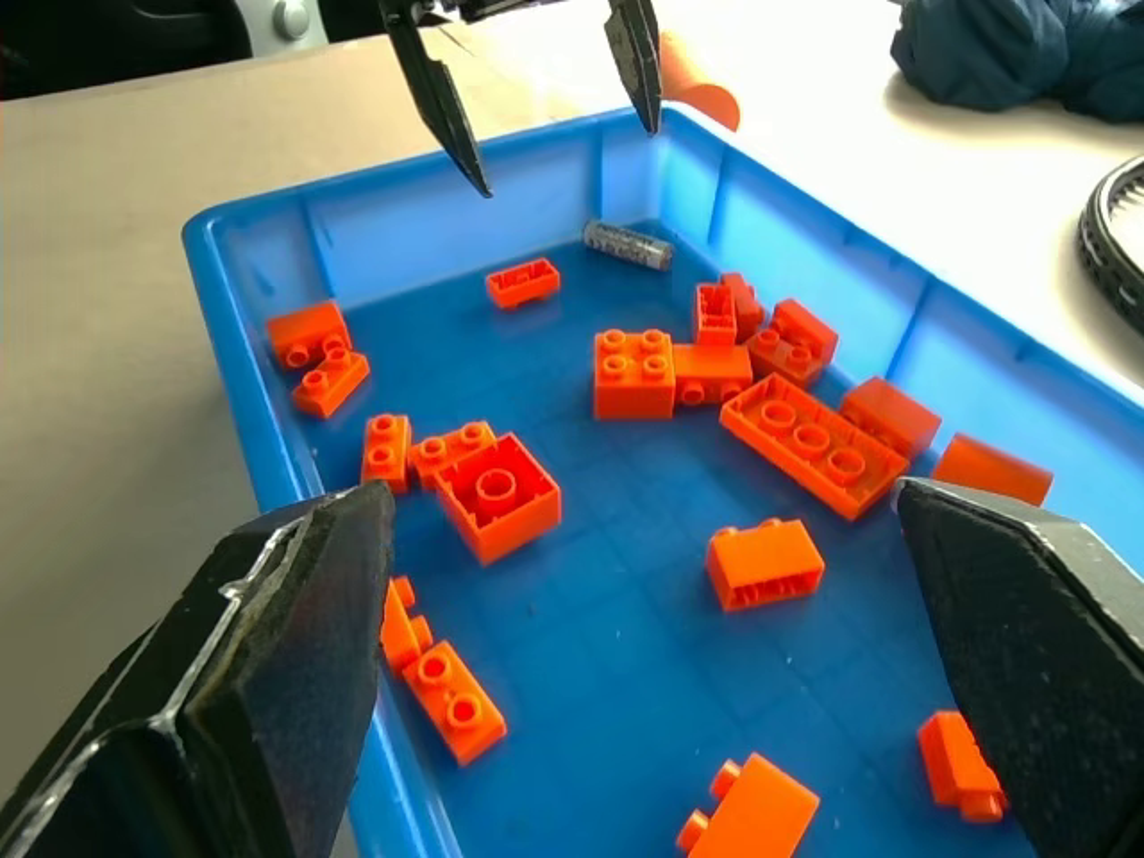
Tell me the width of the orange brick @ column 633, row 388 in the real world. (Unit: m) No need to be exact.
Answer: roughly 0.03 metres
